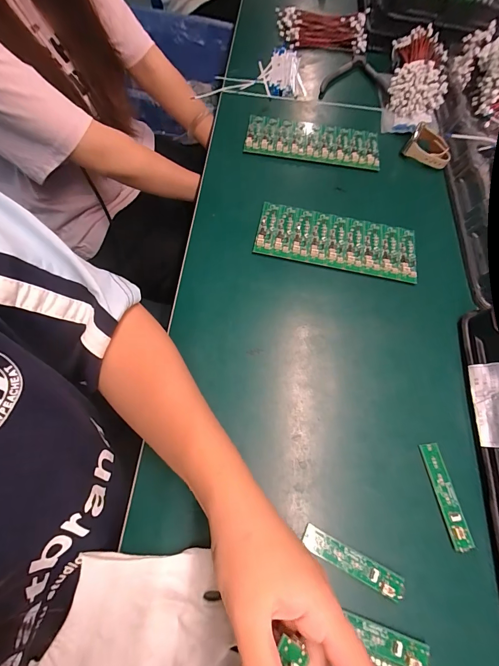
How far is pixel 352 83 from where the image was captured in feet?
1.821

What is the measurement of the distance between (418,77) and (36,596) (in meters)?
0.741

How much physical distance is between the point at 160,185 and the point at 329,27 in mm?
464

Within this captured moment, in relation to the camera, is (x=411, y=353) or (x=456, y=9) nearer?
(x=411, y=353)

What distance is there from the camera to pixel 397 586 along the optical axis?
0.245m

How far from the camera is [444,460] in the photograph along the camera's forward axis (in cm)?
29.0

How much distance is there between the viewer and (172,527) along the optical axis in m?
0.257

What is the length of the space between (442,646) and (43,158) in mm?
647

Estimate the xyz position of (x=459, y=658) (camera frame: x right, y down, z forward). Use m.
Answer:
(0.155, 0.240, 0.232)

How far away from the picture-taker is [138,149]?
0.447 meters

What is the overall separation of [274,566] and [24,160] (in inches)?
21.11

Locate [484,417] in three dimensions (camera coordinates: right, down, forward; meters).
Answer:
(0.222, 0.080, 0.295)

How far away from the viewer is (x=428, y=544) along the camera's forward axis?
0.863 ft

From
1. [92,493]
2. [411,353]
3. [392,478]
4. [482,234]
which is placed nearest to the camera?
[92,493]

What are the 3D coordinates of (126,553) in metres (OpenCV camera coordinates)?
(-0.096, 0.172, 0.246)

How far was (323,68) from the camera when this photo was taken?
0.556 m

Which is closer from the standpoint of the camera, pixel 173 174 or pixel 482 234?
pixel 482 234

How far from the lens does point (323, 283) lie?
0.363 metres

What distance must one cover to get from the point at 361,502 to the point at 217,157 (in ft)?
1.509

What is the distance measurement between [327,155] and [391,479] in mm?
423

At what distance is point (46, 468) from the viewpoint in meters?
0.197

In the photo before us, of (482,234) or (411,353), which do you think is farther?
(482,234)

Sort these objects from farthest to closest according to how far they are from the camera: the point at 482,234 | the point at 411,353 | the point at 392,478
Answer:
the point at 482,234 → the point at 411,353 → the point at 392,478
